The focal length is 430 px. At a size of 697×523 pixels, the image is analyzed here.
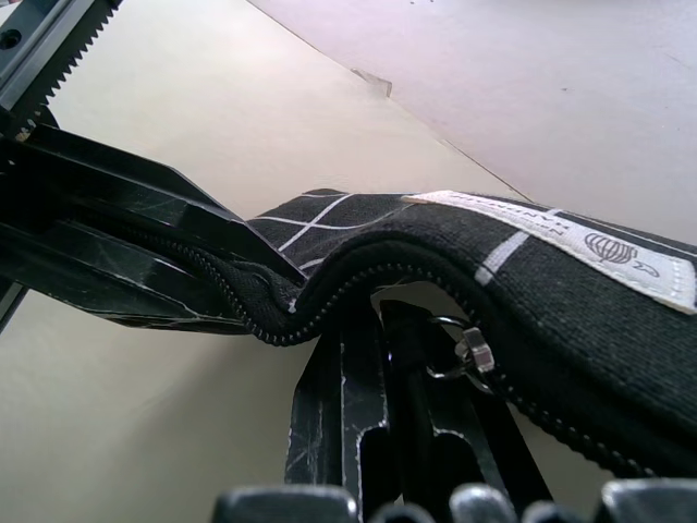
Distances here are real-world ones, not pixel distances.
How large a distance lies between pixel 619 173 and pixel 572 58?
89 millimetres

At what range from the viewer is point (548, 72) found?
23.3 centimetres

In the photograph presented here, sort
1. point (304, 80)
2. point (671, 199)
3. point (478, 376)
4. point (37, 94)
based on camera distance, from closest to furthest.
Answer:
point (478, 376) → point (37, 94) → point (671, 199) → point (304, 80)

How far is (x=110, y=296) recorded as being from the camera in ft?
0.28

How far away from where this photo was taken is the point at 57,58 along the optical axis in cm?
9.0

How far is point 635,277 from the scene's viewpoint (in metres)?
0.06

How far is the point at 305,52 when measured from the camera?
274 millimetres

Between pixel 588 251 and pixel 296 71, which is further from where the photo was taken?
pixel 296 71

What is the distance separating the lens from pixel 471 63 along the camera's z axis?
24.6 centimetres

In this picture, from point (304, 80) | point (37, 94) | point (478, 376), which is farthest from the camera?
point (304, 80)

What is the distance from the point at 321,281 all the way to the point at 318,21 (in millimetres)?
279

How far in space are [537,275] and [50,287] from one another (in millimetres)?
92

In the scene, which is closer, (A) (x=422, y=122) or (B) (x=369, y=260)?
(B) (x=369, y=260)

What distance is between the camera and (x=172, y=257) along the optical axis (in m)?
0.08

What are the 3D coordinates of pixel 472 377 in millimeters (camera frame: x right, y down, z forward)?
(19, 17, 63)

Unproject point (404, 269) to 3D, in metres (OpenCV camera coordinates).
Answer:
(0.009, 0.001, 0.067)

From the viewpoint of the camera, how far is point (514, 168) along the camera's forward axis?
0.20m

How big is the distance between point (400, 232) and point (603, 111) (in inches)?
7.89

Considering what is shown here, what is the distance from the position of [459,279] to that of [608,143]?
0.601ft

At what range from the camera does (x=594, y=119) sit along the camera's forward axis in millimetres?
209

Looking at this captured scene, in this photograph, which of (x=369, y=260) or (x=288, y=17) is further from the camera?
(x=288, y=17)

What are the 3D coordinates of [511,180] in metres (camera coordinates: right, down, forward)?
(0.075, -0.037, 0.193)

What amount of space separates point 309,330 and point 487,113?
0.19 metres
